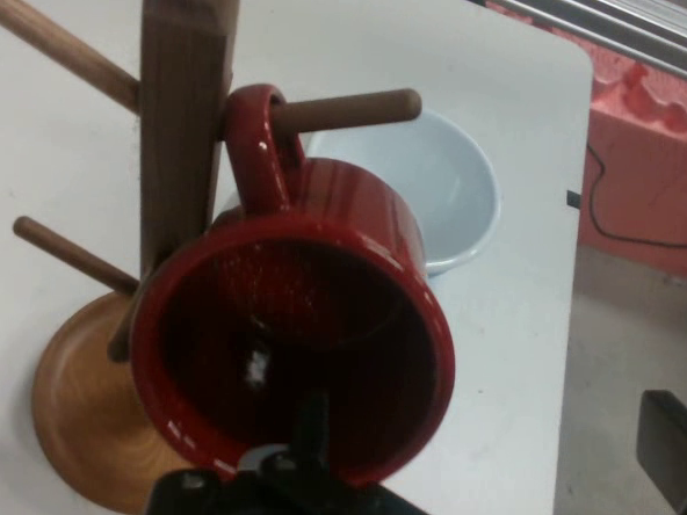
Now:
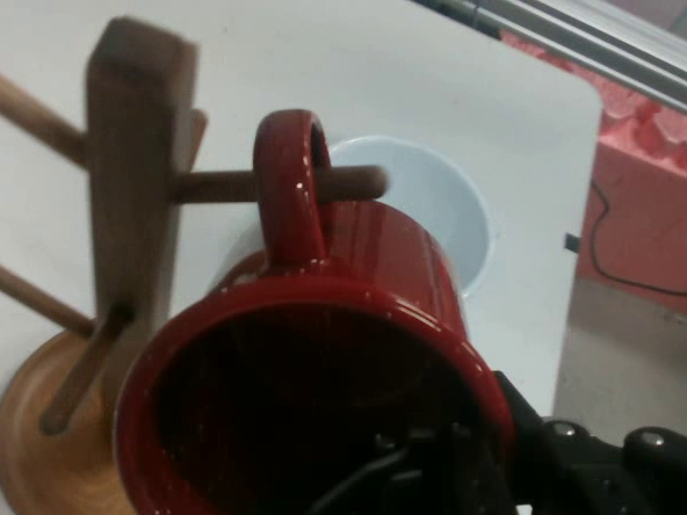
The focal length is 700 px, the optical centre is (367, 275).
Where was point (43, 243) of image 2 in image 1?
[64, 221]
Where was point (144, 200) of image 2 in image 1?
[192, 135]
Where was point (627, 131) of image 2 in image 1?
[616, 96]
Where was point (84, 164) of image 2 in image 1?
[136, 108]
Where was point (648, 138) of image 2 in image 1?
[637, 102]
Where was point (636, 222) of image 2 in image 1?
[631, 187]
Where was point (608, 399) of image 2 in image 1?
[612, 363]
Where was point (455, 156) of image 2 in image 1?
[455, 121]
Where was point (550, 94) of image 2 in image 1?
[543, 58]
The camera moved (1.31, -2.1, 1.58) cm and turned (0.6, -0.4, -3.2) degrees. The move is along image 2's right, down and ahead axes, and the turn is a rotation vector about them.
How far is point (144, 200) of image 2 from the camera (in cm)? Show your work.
Match in image 1: (192, 135)
Lens distortion: small
With the camera's turn undone = (192, 135) rotated by (-0.6, 0.4, 3.2) degrees = (205, 133)
Shift in y = 133 - 200 = -67 px
Pixels from centre = 133 - 275 = -142 px
Depth = (focal length * move down - pixels from centre * move ahead) / shift = (700 * (-2.1) - (-142) * 1.58) / (-67) = (-1470 - (-224.36)) / (-67) = -1245.64 / (-67) = 18.6 cm
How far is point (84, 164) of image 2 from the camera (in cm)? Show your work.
Match in image 1: (136, 108)
Lens distortion: small
With the camera's turn undone = (136, 108) rotated by (-0.6, 0.4, 3.2) degrees = (151, 104)
Shift in x = 151 - 84 = 67 px
Pixels from centre = 151 - 367 = -216 px
Depth = (focal length * move right - pixels from centre * move ahead) / shift = (700 * 1.31 - (-216) * 1.58) / 67 = (917 - (-341.28)) / 67 = 1258.28 / 67 = 18.8 cm
